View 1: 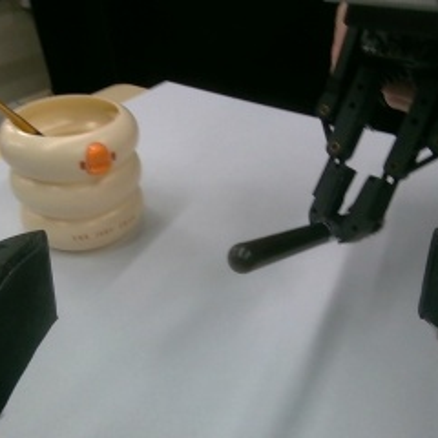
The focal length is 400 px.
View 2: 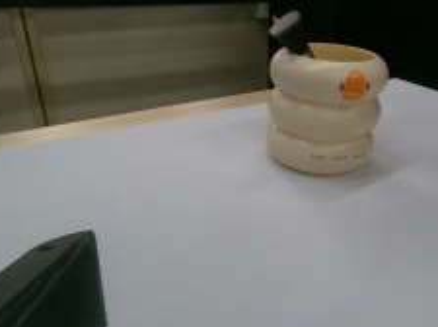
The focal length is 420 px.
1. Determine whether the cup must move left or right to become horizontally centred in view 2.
left
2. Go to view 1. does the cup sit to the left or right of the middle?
left
